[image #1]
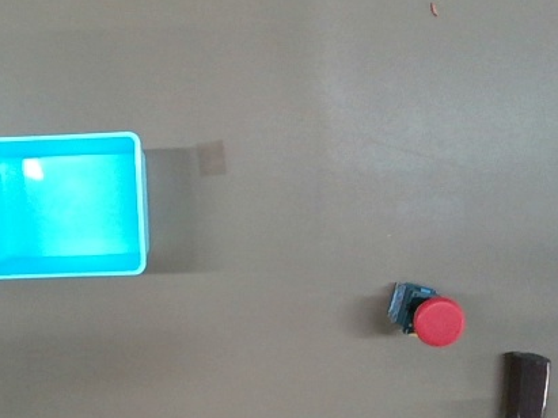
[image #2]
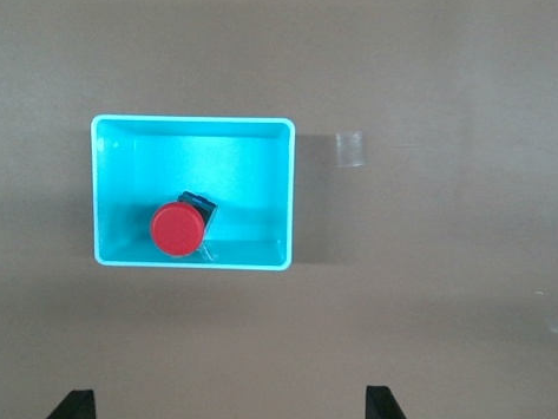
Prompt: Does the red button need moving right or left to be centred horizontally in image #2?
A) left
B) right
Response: B

